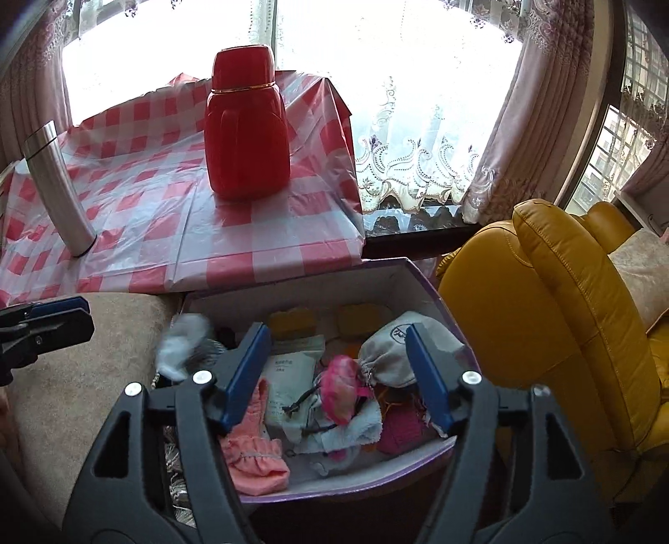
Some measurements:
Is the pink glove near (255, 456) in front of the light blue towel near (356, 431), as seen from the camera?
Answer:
yep
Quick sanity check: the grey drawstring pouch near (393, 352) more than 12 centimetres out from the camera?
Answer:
yep
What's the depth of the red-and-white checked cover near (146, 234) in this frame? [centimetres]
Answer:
29.8 centimetres
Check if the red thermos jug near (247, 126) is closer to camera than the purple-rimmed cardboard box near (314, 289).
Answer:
yep
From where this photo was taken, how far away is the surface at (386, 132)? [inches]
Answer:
33.4 inches
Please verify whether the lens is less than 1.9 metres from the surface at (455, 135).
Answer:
yep
